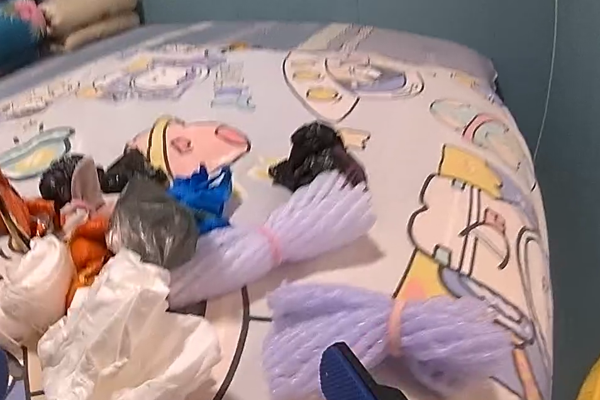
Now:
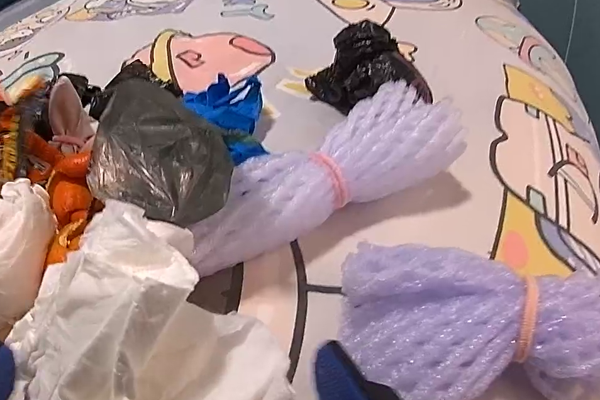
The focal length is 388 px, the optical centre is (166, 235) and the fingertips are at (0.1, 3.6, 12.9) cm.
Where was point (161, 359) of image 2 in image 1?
[147, 341]
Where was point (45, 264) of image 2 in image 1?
[70, 291]
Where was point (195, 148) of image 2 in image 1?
[178, 221]
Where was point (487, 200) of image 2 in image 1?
[398, 258]
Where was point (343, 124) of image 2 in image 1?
[285, 204]
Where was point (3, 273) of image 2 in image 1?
[44, 291]
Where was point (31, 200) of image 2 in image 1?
[61, 247]
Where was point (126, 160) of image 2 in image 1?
[129, 226]
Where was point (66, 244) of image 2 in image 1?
[84, 281]
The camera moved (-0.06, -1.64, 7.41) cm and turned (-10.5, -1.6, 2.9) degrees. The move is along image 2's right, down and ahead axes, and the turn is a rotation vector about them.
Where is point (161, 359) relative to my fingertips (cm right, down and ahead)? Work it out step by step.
Match in image 1: (147, 341)
Lens distortion: small
With the camera's turn undone = (147, 341) rotated by (10.5, 1.6, -2.9) degrees = (162, 268)
Shift in y = 268 - 359 = -91 px
Pixels from centre = 268 - 235 = 33 px
Depth = (focal length * move down - pixels from centre * move ahead) / shift = (388 * (-1.64) - 33 * 7.41) / (-91) = (-636.32 - 244.53) / (-91) = -880.85 / (-91) = 9.7 cm
Right of the camera = (x - centre x) * depth / focal length = (161 - 166) * 9.7 / 388 = -0.1 cm
Down from the camera = (y - centre y) * depth / focal length = (359 - 235) * 9.7 / 388 = 3.1 cm
From the fingertips = (right, down, depth) - fingertips = (-0.1, 3.1, 9.7) - (0.1, 3.6, 12.9) = (-0.2, -0.5, -3.2) cm
Between the fingers? maybe
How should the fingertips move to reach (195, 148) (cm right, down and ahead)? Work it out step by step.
Match in image 1: (178, 221)
Lens distortion: small
With the camera's turn undone = (178, 221) rotated by (10.5, 1.6, -2.9) degrees = (187, 148)
Shift in x = 187 - 195 = -8 px, too small to triangulate
Depth ≈ 11.8 cm
Right of the camera = (x - centre x) * depth / focal length = (195 - 166) * 11.8 / 388 = 0.9 cm
Down from the camera = (y - centre y) * depth / focal length = (148 - 235) * 11.8 / 388 = -2.6 cm
From the fingertips = (right, down, depth) - fingertips = (0.9, -2.6, 11.8) - (0.1, 3.6, 12.9) = (0.8, -6.2, -1.1) cm
Between the fingers? no
